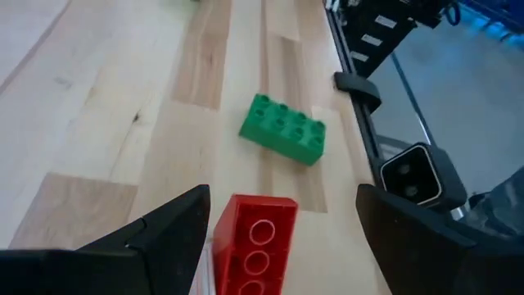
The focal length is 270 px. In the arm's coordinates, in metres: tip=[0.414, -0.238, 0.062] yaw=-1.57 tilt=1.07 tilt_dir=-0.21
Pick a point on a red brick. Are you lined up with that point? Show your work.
Red brick: at (255, 245)
Where the gripper would land if lowered vertically: (268, 218)
Error right in the image: about -0.002 m
Error up in the image: about -0.010 m
Image right, in the arm's axes = (cos(yaw), sin(yaw)) = (cos(-1.57), sin(-1.57)) = (0.001, -1.000)
Image up, in the arm's axes = (-sin(yaw), cos(yaw)) = (1.000, 0.001)
Move = error right * image right + error up * image up = -0.002 * (0.001, -1.000) + (-0.010) * (1.000, 0.001) = (-0.010, 0.002) m
Goal = tip + move = (0.414, -0.238) + (-0.010, 0.002) = (0.404, -0.236) m
Distance to move = sqrt((-0.010)^2 + 0.002^2) = 0.010 m
Lined up (within 0.02 m)? 0.010 < 0.02, so yes
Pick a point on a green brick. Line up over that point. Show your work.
Green brick: at (282, 137)
Where the gripper would land if lowered vertically: (268, 218)
Error right in the image: about 0.021 m
Error up in the image: about 0.078 m
Image right, in the arm's axes = (cos(yaw), sin(yaw)) = (cos(-1.57), sin(-1.57)) = (0.001, -1.000)
Image up, in the arm's axes = (-sin(yaw), cos(yaw)) = (1.000, 0.001)
Move = error right * image right + error up * image up = 0.021 * (0.001, -1.000) + 0.078 * (1.000, 0.001) = (0.078, -0.021) m
Goal = tip + move = (0.414, -0.238) + (0.078, -0.021) = (0.492, -0.259) m
Distance to move = sqrt(0.078^2 + (-0.021)^2) = 0.081 m
Lined up before the move (within 0.02 m)? 0.081 >= 0.02, so no
